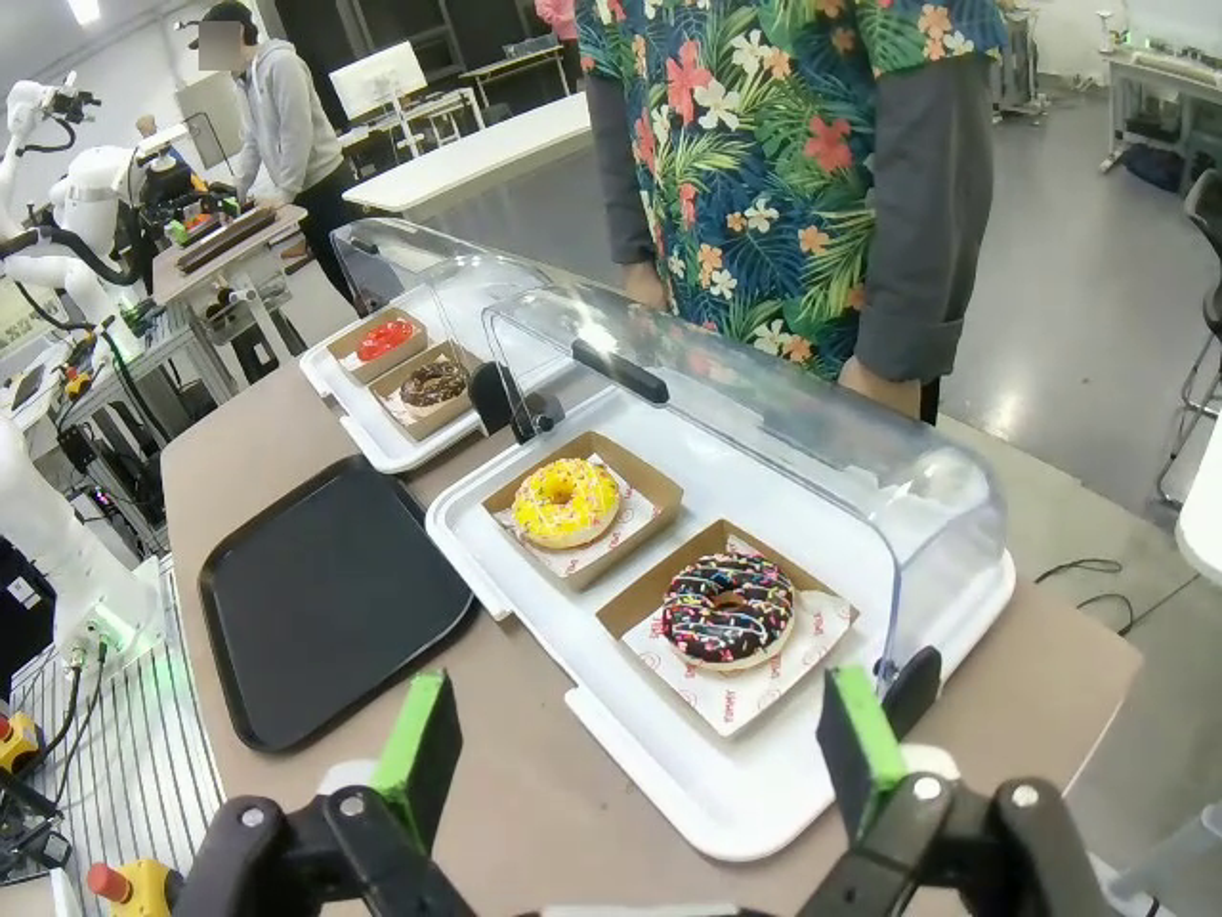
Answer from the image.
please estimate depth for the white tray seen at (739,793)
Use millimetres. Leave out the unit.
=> 398
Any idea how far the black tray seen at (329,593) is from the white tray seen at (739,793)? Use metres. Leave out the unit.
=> 0.443
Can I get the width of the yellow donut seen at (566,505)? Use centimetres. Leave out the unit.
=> 9.5
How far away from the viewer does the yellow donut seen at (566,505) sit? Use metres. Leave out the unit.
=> 0.599
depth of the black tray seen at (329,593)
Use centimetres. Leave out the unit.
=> 64.1
